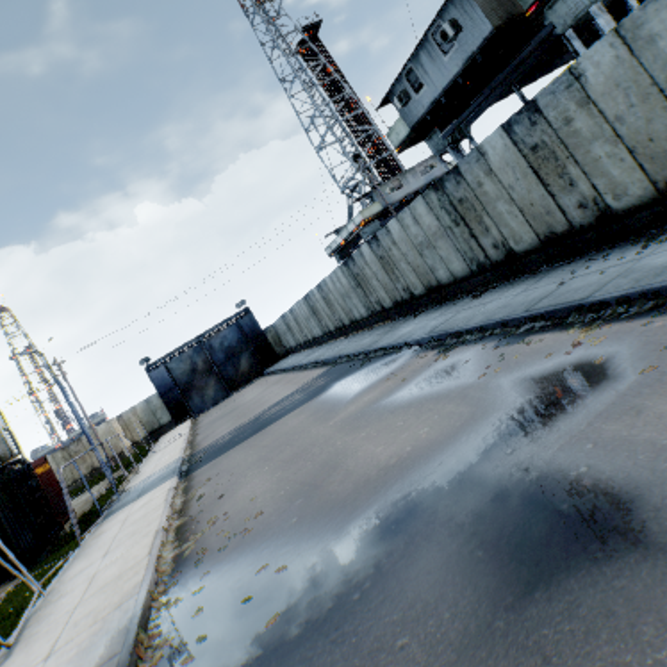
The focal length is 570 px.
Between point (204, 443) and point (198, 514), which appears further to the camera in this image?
point (204, 443)

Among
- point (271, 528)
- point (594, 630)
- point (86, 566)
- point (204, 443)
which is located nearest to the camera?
point (594, 630)

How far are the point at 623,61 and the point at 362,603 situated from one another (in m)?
9.21

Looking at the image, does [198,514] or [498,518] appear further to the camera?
[198,514]

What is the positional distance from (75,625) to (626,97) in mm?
12168

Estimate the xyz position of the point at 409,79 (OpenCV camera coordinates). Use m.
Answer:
(2.88, -9.65, 20.59)

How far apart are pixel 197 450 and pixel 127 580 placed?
15.3 meters

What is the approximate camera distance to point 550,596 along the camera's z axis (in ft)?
12.7

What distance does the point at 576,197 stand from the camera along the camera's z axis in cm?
1207

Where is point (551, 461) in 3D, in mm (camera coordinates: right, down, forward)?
(1929, 1084, 5449)

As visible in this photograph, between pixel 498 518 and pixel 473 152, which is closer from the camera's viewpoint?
pixel 498 518

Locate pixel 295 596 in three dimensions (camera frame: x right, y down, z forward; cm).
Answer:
(-39, 249, 598)

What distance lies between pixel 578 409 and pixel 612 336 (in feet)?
6.34

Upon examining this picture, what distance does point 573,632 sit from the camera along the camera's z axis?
138 inches

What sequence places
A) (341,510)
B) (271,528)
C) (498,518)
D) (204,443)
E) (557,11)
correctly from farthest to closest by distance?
(204,443) → (557,11) → (271,528) → (341,510) → (498,518)

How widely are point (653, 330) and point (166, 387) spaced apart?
49.8 metres

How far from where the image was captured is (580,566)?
3.95 meters

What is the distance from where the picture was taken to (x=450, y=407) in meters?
8.83

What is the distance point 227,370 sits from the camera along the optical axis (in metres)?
54.2

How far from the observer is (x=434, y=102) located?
20024mm

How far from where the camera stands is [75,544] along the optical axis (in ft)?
56.3

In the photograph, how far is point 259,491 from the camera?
36.1ft

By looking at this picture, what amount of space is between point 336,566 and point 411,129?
1959 cm
